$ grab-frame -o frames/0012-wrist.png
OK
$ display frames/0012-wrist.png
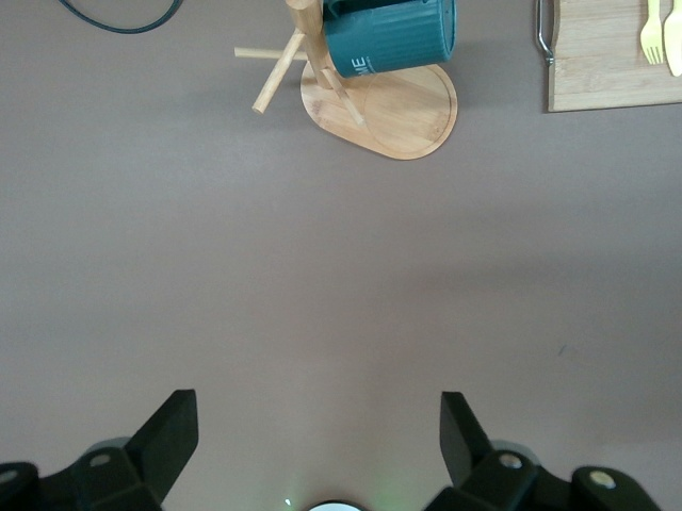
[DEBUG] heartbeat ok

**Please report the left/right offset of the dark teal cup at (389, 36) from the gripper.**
Right 4.6 centimeters

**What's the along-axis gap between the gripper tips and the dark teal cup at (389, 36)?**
18.7 centimeters

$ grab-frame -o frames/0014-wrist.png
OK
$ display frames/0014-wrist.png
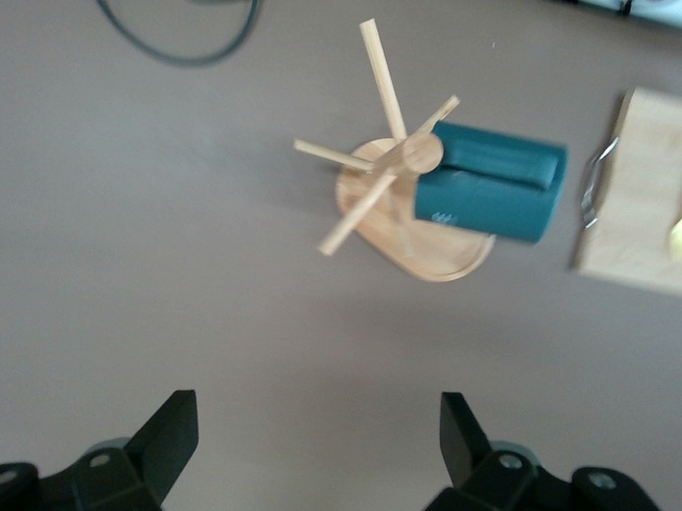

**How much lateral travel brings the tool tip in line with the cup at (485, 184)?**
Right 10.7 centimeters

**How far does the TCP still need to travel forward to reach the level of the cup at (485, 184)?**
12.8 centimeters

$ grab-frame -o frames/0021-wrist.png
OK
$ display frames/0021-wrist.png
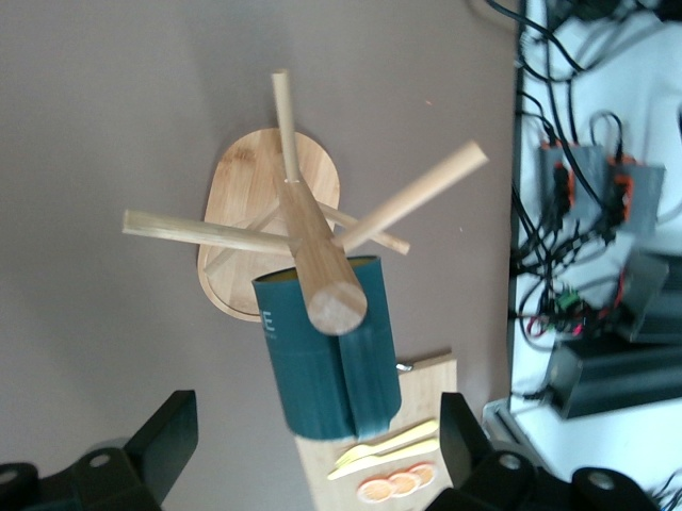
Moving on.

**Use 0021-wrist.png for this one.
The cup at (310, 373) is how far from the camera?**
22.2 centimeters

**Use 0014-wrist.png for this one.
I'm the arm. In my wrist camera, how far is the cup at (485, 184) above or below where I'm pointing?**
Up 10.3 centimeters

